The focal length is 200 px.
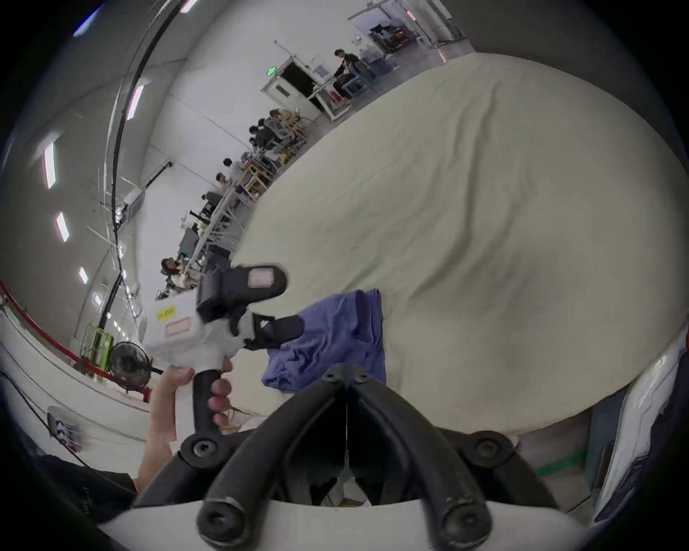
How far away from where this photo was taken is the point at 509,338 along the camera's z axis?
186mm

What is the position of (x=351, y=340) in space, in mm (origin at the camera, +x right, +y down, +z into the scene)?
(11, 106, 321)

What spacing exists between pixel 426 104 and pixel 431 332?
76.8 cm

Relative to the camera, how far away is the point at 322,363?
328mm

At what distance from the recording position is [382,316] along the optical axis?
1.067 ft

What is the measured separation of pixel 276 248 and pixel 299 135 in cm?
483.6

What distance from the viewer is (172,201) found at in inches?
286.36

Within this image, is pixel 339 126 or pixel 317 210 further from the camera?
pixel 339 126

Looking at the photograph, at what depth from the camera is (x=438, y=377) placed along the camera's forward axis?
0.743 ft

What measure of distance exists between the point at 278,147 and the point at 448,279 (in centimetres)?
499.1

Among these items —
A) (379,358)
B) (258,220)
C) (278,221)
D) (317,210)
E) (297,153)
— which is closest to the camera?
(379,358)

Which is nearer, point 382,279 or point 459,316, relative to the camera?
point 459,316

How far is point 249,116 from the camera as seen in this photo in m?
4.996

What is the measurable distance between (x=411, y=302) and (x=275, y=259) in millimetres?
562

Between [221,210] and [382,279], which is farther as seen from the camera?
[221,210]

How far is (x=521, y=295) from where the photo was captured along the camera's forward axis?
0.632ft

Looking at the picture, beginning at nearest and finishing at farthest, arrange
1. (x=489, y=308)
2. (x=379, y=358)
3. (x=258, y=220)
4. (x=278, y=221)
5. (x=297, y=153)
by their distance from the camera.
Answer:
(x=489, y=308) → (x=379, y=358) → (x=278, y=221) → (x=258, y=220) → (x=297, y=153)

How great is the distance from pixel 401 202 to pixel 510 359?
0.352 metres

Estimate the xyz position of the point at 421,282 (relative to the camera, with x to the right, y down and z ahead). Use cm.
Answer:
(12.0, 1.1, 30.2)

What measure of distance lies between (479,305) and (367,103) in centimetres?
409.2

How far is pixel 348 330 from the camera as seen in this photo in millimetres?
326

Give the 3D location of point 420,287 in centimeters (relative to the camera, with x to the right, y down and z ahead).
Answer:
(11.8, 1.9, 30.0)

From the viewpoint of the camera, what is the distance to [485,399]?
173 millimetres
